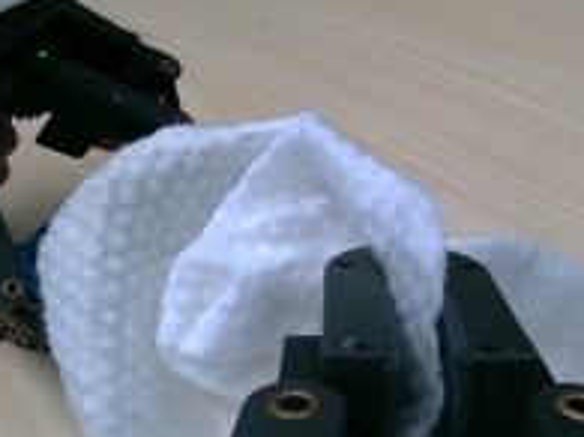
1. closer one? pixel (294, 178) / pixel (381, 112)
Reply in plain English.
In the depth comparison of pixel (294, 178) and pixel (381, 112), the closer one is pixel (294, 178).
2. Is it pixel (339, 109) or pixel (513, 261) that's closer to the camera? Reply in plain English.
Between pixel (339, 109) and pixel (513, 261), the one more in the foreground is pixel (513, 261).
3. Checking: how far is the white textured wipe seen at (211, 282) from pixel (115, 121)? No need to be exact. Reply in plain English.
The 3D distance between the white textured wipe seen at (211, 282) and pixel (115, 121) comes to 12 cm.
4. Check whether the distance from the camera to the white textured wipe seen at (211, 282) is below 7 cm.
No.
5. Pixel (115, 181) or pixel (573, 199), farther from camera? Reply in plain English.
Comparing pixel (115, 181) with pixel (573, 199), the object at greater depth is pixel (573, 199).
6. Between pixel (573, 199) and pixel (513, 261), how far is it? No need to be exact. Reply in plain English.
distance from pixel (513, 261) to pixel (573, 199) is roughly 15 cm
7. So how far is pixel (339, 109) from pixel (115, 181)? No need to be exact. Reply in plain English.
Pixel (339, 109) and pixel (115, 181) sit about 23 cm from each other.
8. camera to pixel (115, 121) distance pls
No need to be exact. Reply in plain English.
The camera's distance to pixel (115, 121) comes out to 22 cm.
